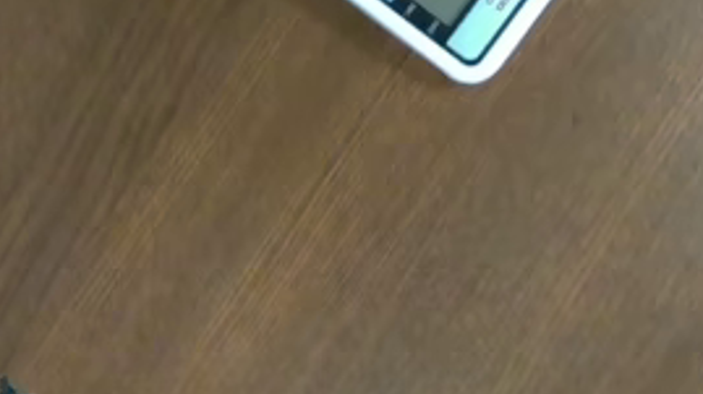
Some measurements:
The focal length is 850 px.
The estimated depth of pixel [90, 202] from the camera is 340 mm.
The estimated depth of pixel [375, 277] from the camera is 328 mm.
The estimated depth of pixel [291, 210] from the camera is 331 mm.
The estimated depth of pixel [299, 257] from the camera is 331 mm.
The estimated depth of pixel [604, 116] from the camera is 316 mm.
The estimated depth of pixel [490, 103] from the camera is 321 mm.
The real-world distance between pixel [299, 257] and pixel [604, 116] is approximately 129 mm.
The distance from pixel [490, 103] to pixel [375, 277] is 80 mm.
